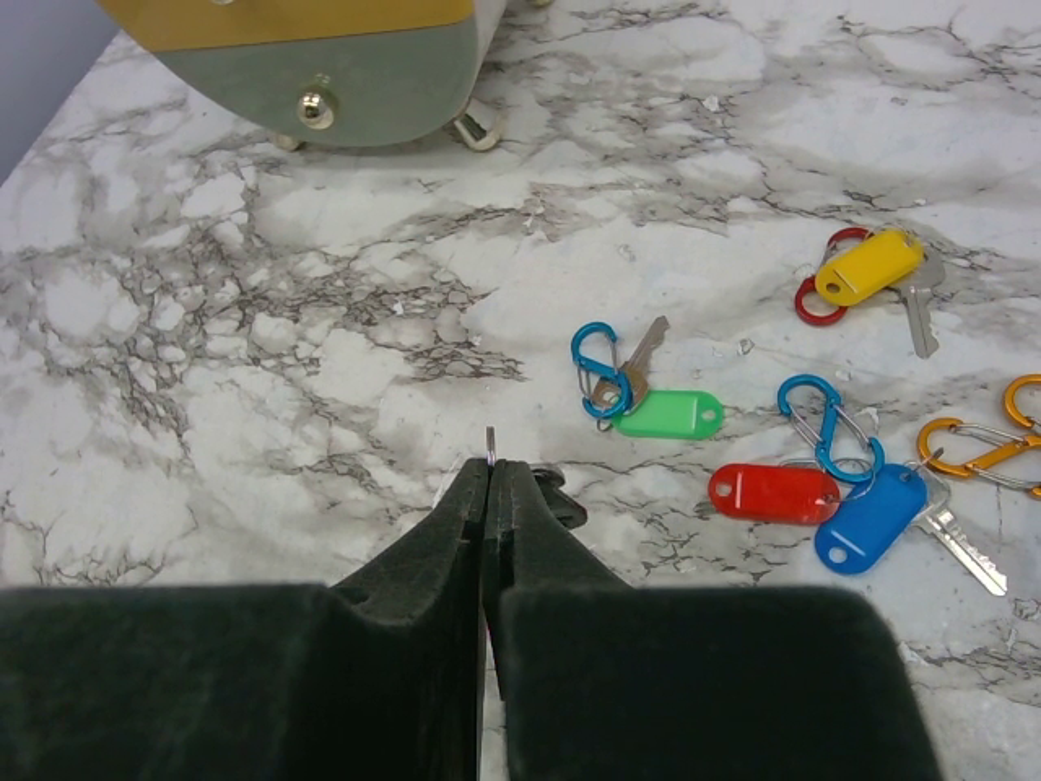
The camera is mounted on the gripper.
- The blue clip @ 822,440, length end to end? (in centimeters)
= 5.1
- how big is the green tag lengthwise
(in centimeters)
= 3.9
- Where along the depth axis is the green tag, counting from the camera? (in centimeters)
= 28.0
